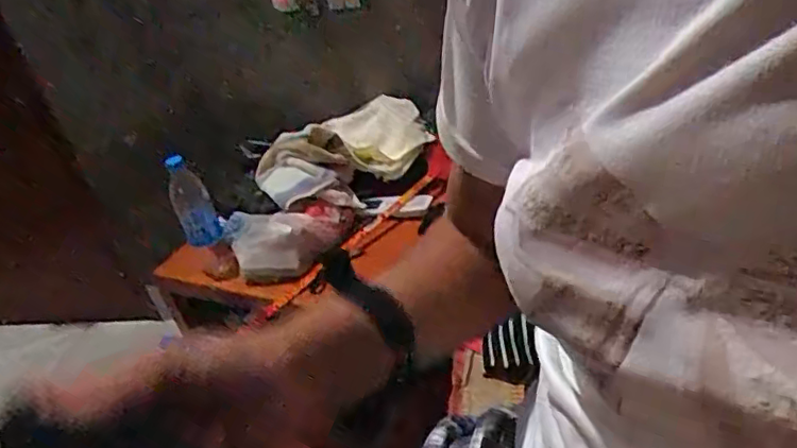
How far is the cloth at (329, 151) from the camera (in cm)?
118.7
